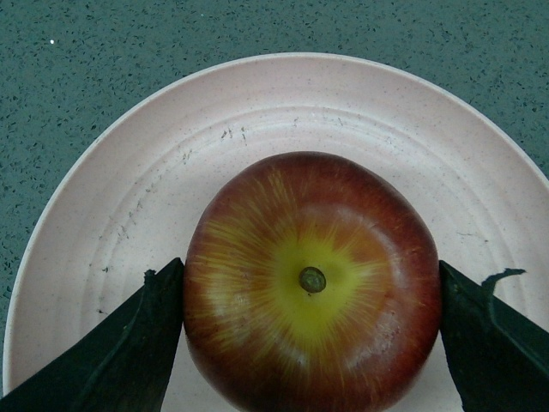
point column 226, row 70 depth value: 0.161 metres
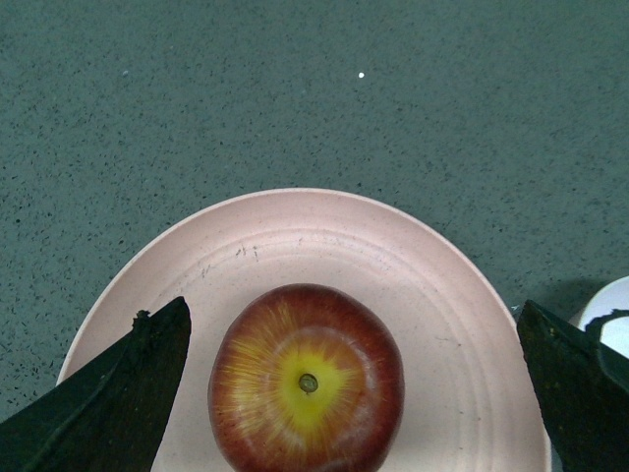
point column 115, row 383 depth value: 0.070 metres
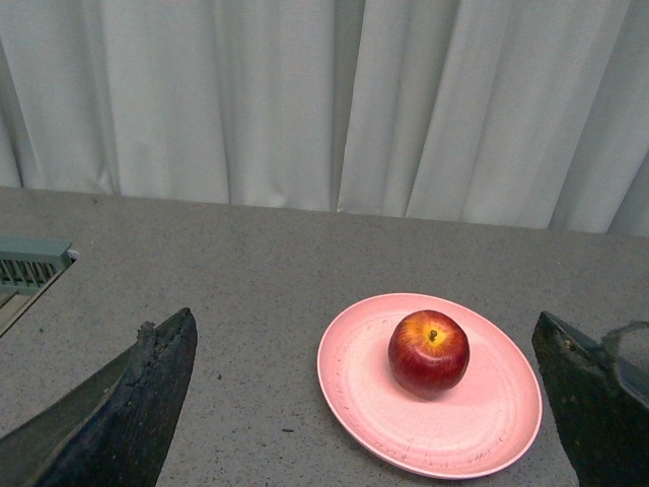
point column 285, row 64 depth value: 0.616 metres
